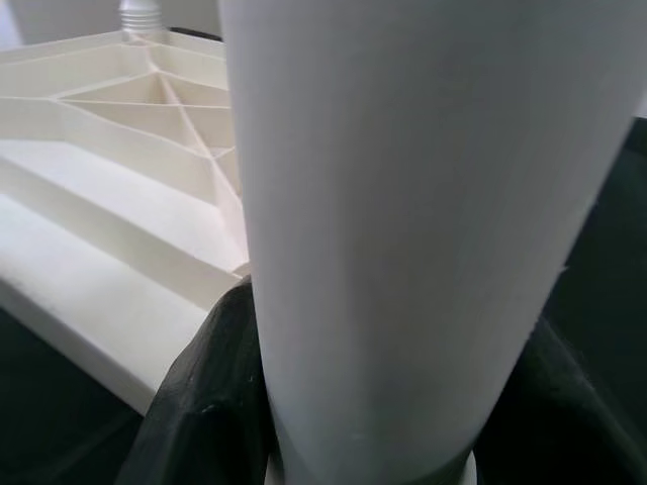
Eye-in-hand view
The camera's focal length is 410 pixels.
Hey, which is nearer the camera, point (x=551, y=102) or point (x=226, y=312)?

Point (x=551, y=102).

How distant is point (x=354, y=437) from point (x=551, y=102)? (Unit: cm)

About 4.7 centimetres.

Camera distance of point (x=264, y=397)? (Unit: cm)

About 6.1 centimetres.

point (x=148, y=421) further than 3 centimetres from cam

Yes.

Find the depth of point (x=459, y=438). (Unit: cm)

About 5.8 centimetres.

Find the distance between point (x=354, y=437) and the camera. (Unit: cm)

About 5.5 centimetres.

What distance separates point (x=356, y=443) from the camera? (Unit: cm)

About 5.6 centimetres.

